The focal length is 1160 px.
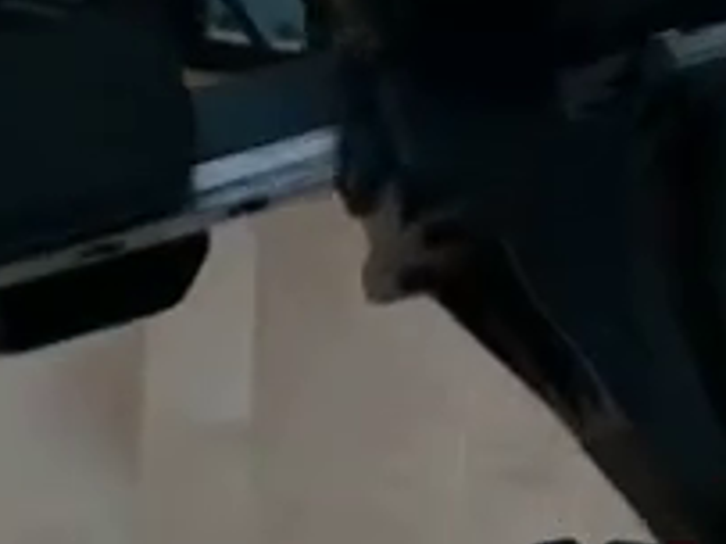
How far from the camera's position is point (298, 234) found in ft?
1.79

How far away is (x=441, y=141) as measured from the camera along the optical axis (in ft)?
0.50

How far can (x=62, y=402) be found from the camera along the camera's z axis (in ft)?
1.49

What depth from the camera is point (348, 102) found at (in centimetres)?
16.5

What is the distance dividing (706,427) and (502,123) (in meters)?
0.05

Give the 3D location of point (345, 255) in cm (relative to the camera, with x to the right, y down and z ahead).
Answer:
(-0.6, -0.6, 54.2)

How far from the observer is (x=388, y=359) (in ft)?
1.64

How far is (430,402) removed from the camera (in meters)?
0.49

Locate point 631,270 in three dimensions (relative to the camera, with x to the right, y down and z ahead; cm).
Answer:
(3.6, 0.0, 15.2)

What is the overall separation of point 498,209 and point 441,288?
0.03 meters

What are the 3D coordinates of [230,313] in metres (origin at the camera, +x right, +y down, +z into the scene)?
(-0.054, 0.019, 0.504)

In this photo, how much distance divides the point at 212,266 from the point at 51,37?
37.8cm

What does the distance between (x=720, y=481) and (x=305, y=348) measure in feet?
1.15

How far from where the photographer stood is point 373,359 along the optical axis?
0.50m

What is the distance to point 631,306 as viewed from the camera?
0.15 meters

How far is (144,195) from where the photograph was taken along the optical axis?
5.61 inches

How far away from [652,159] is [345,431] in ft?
1.07
